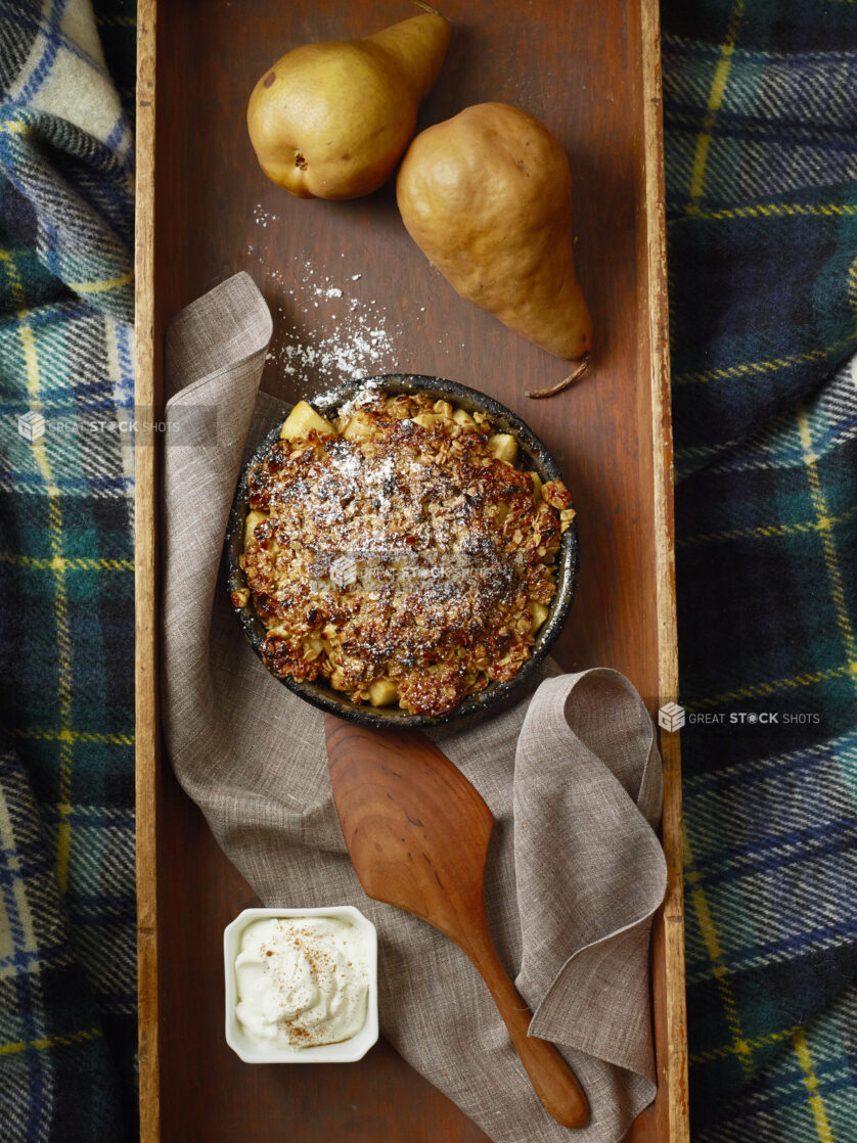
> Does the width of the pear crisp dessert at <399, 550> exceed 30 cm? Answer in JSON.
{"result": false}
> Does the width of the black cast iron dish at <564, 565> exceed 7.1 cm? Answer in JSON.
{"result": true}
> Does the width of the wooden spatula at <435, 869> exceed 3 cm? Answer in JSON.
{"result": true}
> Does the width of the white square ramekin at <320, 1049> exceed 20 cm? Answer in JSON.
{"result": false}
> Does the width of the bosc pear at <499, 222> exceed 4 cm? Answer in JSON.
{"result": true}
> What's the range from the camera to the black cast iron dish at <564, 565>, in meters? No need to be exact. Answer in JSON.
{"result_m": 0.68}
